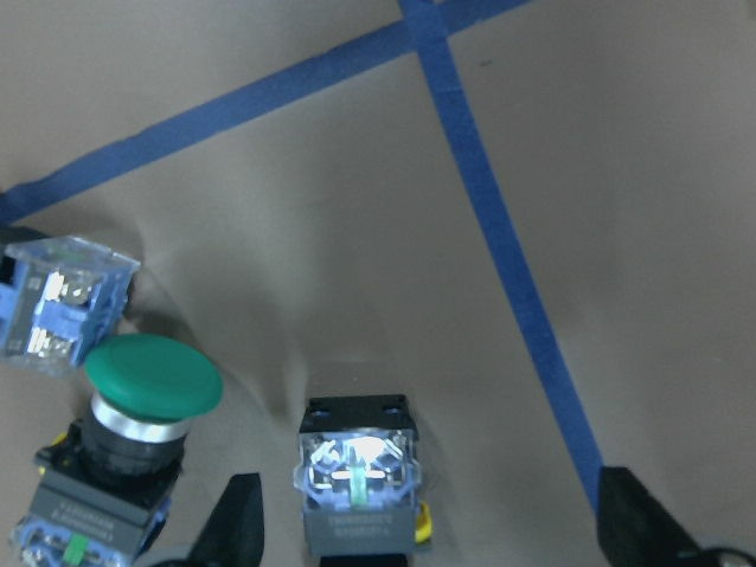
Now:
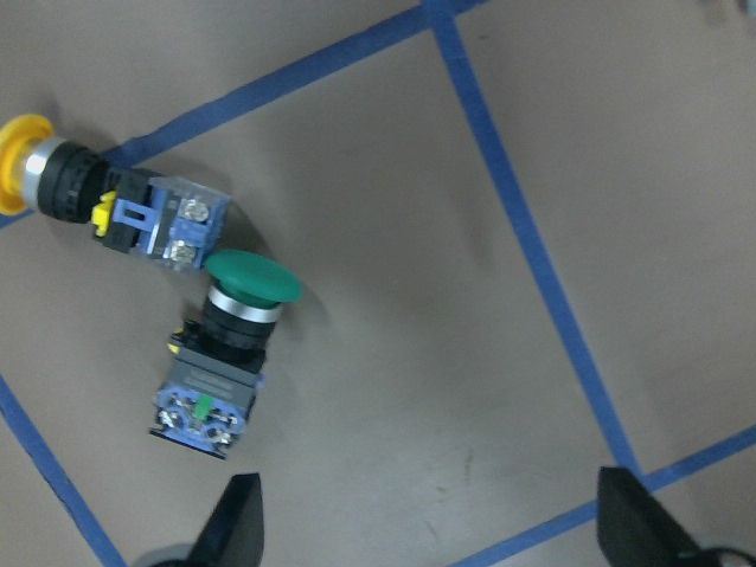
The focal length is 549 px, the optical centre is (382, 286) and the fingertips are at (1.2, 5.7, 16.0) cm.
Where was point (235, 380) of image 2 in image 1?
[119, 516]
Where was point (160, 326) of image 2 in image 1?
[46, 423]
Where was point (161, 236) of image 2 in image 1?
[19, 325]
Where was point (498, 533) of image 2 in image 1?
out of view
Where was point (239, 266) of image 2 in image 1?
[129, 369]
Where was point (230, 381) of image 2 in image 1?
[112, 518]
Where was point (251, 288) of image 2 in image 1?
[141, 400]
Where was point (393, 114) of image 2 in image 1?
[363, 161]
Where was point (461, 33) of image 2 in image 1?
[456, 58]
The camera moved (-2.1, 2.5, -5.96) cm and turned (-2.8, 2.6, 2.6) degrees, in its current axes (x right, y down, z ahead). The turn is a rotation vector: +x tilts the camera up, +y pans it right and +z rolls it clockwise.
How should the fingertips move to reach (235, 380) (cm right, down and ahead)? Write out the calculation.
Match in image 1: (119, 516)
Lens distortion: small
Corrected for the turn = (119, 516) rotated by (2.8, -2.6, -2.6) degrees = (104, 502)
Parallax in x = 104 − 235 = -131 px
Pixels from centre = 104 − 382 = -278 px
Depth = (focal length × move right − pixels from centre × move ahead) ÷ parallax = (549 × (-2.1) − (-278) × (-5.96)) ÷ (-131) = (-1152.9 − 1656.88) ÷ (-131) = -2809.78 ÷ (-131) = 21.4 cm
Right of the camera = (x − centre x) × depth ÷ focal length = (235 − 382) × 21.4 ÷ 549 = -5.7 cm
Down from the camera = (y − centre y) × depth ÷ focal length = (380 − 286) × 21.4 ÷ 549 = 3.7 cm
Offset = (right, down, depth) − fingertips = (-5.7, 3.7, 21.4) − (1.2, 5.7, 16.0) = (-6.9, -2.0, 5.4) cm
Would the fingertips close on that exact spot? no
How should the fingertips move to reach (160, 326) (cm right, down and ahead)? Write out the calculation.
Match in image 1: (46, 423)
Lens distortion: small
Corrected for the turn = (46, 423) rotated by (2.8, -2.6, -2.6) degrees = (21, 414)
Parallax in x = 21 − 160 = -139 px
Pixels from centre = 21 − 382 = -361 px
Depth = (focal length × move right − pixels from centre × move ahead) ÷ parallax = (549 × (-2.1) − (-361) × (-5.96)) ÷ (-139) = (-1152.9 − 2151.56) ÷ (-139) = -3304.46 ÷ (-139) = 23.8 cm
Right of the camera = (x − centre x) × depth ÷ focal length = (160 − 382) × 23.8 ÷ 549 = -9.6 cm
Down from the camera = (y − centre y) × depth ÷ focal length = (326 − 286) × 23.8 ÷ 549 = 1.7 cm
Offset = (right, down, depth) − fingertips = (-9.6, 1.7, 23.8) − (1.2, 5.7, 16.0) = (-10.8, -4.0, 7.8) cm
Would the fingertips close on that exact spot? no
